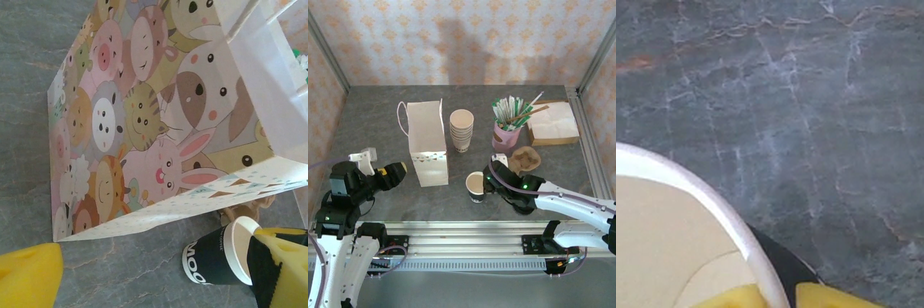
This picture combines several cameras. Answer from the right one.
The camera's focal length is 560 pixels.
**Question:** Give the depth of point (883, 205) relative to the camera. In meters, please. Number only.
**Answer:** 0.194

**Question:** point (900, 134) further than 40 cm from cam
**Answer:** no

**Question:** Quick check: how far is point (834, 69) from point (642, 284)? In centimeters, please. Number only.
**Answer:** 10.5

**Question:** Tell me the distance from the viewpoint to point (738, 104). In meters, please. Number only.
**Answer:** 0.214

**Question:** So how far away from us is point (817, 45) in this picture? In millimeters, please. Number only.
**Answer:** 208

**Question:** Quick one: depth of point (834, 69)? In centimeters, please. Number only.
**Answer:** 20.5

